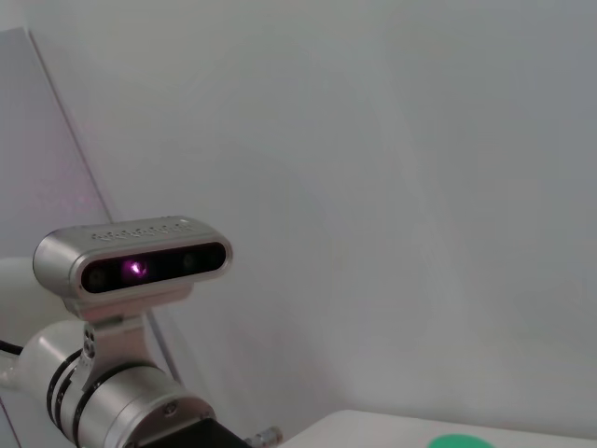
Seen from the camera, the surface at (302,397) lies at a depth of ninety-four centimetres.
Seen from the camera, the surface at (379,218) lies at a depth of sixty-seven centimetres.
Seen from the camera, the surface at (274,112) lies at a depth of seventy-four centimetres.
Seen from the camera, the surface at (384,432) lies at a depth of seventy-five centimetres.
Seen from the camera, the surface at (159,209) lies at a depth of one hundred six centimetres.
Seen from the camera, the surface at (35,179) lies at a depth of one hundred ten centimetres.
